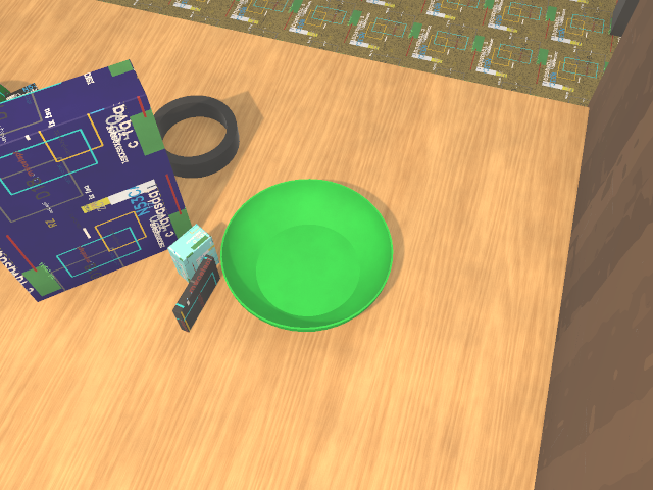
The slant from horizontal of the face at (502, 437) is 0 degrees.
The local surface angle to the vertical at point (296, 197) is 35 degrees.
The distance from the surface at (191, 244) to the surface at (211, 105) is 20cm.
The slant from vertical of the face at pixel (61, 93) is 90 degrees.
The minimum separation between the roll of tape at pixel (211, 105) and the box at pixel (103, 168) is 4cm.
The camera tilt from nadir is 30 degrees.
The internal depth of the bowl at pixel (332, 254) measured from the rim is 4cm.
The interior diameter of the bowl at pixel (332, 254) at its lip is 16cm.
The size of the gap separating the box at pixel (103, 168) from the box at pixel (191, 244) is 2cm.
